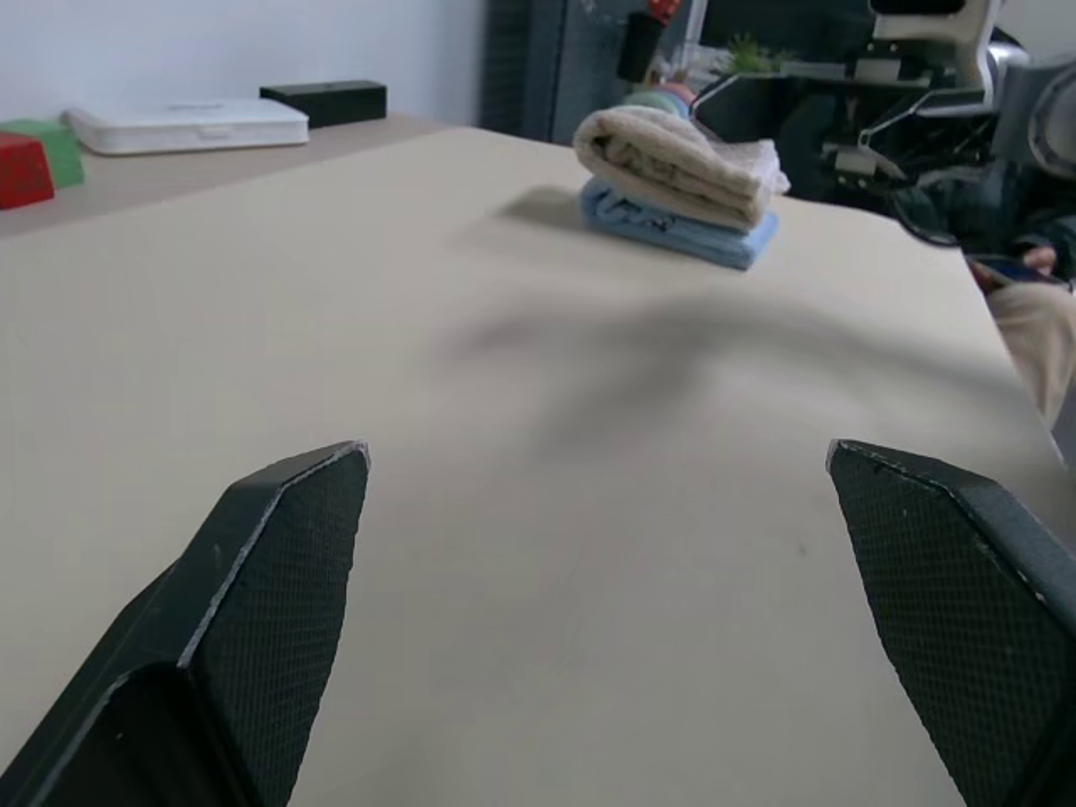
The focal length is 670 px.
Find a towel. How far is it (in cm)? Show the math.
Position in the image: (614, 214)
Opposite edges: (582, 206), (766, 243)
Size in pixels = √((766 - 582)² + (243 - 206)²) = 188 px
Real size ≈ 15.0 cm
Distance from the camera = focal length × real size / size in pixels = 670 × 15.0 / 188 = 53.5 cm
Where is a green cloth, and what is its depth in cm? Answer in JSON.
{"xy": [58, 138], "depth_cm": 46.0}
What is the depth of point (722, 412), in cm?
31.0
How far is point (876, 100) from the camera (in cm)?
27.0
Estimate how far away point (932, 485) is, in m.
0.08
